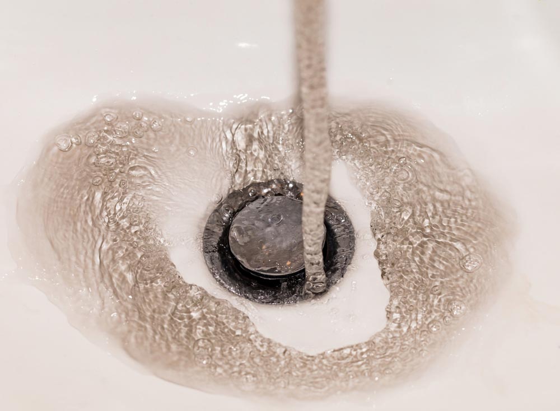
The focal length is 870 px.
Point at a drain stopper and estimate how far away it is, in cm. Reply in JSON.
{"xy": [271, 242], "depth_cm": 36.7}
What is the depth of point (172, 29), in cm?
37.2
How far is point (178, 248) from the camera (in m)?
0.362
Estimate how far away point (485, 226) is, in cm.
34.4
